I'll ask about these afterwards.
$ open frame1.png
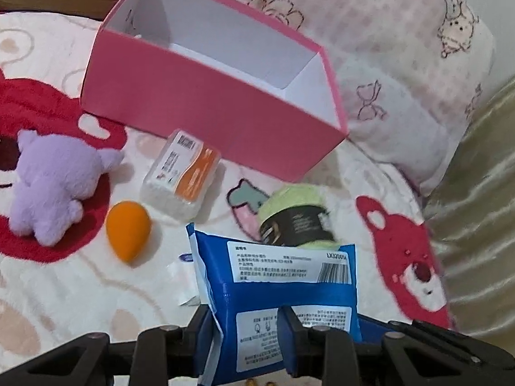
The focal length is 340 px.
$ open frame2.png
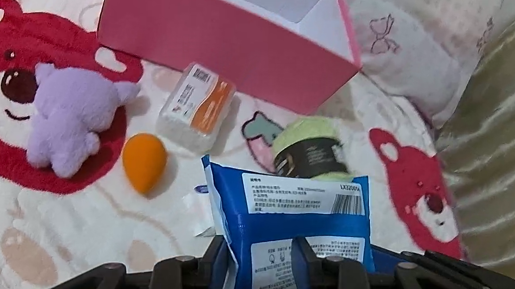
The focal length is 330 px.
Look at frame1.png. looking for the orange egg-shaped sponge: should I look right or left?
left
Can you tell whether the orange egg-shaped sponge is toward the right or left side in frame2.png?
left
